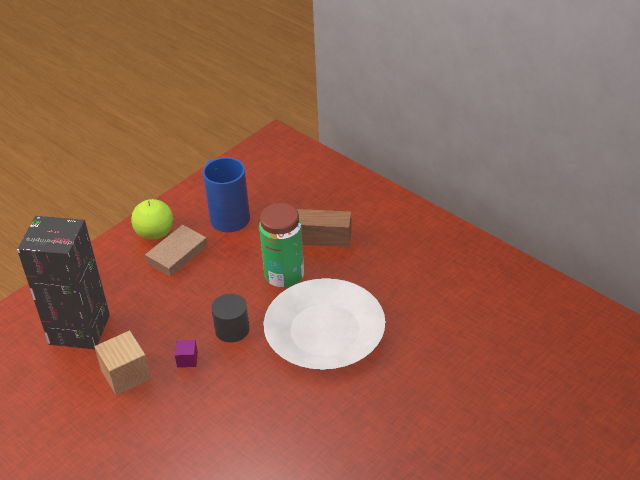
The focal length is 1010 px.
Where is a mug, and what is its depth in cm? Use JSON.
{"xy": [226, 196], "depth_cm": 163.6}
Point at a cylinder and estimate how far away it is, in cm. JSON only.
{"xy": [230, 317], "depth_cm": 148.1}
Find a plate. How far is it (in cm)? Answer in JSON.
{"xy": [324, 323], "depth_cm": 152.9}
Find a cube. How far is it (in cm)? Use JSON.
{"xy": [123, 362], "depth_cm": 142.1}
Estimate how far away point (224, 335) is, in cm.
150.5
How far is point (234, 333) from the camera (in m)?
1.501
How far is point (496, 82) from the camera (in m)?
1.651
